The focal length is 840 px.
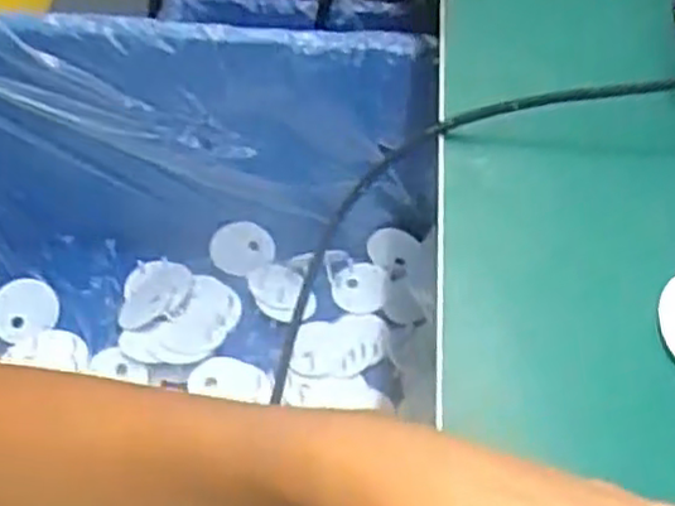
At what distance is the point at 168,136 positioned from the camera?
2.351 feet

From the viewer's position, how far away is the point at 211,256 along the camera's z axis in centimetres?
85.7

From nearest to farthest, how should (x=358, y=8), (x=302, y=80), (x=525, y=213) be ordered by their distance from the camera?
1. (x=525, y=213)
2. (x=302, y=80)
3. (x=358, y=8)

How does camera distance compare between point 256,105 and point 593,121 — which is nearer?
point 593,121

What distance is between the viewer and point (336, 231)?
816 mm

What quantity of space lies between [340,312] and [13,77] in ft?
1.144

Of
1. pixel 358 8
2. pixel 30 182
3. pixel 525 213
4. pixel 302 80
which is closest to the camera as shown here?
pixel 525 213

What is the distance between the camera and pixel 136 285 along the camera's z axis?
2.864ft

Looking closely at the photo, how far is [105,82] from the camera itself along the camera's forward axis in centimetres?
68.2

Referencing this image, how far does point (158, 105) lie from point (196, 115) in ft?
0.095

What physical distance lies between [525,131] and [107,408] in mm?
214

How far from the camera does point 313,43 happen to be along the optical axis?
650 mm

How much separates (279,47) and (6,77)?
0.693ft

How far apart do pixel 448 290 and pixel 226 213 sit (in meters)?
0.495

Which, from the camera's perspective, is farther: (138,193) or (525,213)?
(138,193)

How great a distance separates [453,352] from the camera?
31.9cm

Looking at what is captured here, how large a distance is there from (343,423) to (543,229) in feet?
0.426

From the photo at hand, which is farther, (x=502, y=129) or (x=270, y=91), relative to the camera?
(x=270, y=91)

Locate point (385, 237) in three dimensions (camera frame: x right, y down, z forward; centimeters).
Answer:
(4.8, -1.4, 81.6)

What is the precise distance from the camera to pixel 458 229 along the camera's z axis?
35.6cm

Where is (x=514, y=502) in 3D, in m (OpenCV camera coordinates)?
(0.052, 0.074, 0.240)

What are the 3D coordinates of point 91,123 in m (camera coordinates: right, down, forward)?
(-0.193, -0.102, 0.711)

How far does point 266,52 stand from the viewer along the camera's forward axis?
65.7 cm
